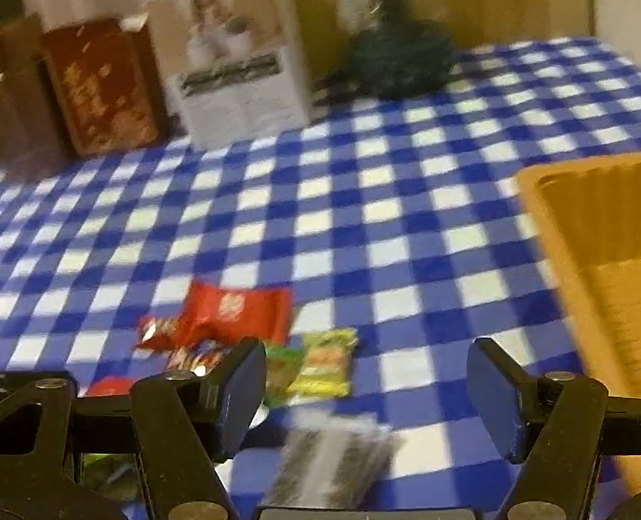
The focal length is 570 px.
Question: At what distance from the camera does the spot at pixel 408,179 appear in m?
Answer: 0.474 m

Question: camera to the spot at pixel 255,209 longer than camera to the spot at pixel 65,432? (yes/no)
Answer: yes

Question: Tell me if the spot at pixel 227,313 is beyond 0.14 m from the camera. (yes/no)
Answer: yes

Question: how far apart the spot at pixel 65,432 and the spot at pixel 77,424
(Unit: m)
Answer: 0.011 m

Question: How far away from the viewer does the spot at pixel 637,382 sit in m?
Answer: 0.262 m

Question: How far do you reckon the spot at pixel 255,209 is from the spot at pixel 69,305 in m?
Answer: 0.175 m

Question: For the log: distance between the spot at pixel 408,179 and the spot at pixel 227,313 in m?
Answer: 0.206 m

